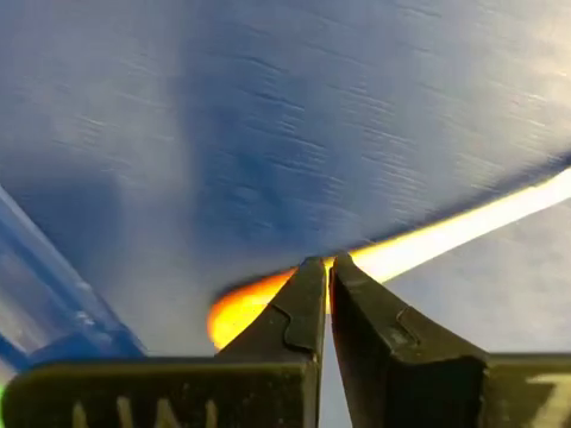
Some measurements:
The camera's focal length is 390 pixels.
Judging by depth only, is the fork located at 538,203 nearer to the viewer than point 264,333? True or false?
False

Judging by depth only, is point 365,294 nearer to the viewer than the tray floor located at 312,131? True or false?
True

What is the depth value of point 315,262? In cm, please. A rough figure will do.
Approx. 10 cm

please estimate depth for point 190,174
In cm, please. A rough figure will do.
Approx. 11 cm

